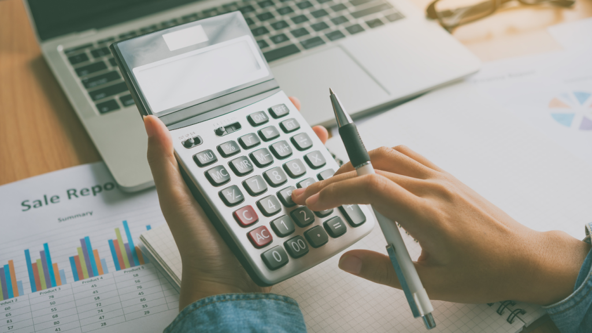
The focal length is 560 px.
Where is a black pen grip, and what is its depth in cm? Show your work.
Location: (353, 144)
Edge pixels: (345, 125), (362, 163)
Size in pixels = √((362 − 345)² + (163 − 125)²) = 42 px
True size ≈ 2.4 cm
Depth = focal length × true size ÷ size in pixels = 560 × 2.4 ÷ 42 = 32.0 cm
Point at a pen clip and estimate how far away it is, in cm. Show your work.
Location: (402, 281)
Edge pixels: (388, 244), (417, 316)
Size in pixels = √((417 − 388)² + (316 − 244)²) = 78 px
True size ≈ 4.1 cm
Depth = focal length × true size ÷ size in pixels = 560 × 4.1 ÷ 78 = 29.4 cm
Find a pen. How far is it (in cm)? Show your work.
Location: (384, 223)
Edge pixels: (329, 88), (430, 328)
Size in pixels = √((430 − 329)² + (328 − 88)²) = 260 px
True size ≈ 13.8 cm
Depth = focal length × true size ÷ size in pixels = 560 × 13.8 ÷ 260 = 29.7 cm
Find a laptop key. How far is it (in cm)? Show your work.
Location: (108, 91)
Edge pixels: (91, 96), (126, 86)
Size in pixels = √((126 − 91)² + (96 − 86)²) = 36 px
True size ≈ 3.0 cm
Depth = focal length × true size ÷ size in pixels = 560 × 3.0 ÷ 36 = 46.7 cm
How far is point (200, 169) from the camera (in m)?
0.340
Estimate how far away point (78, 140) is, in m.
0.438
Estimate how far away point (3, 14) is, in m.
0.571
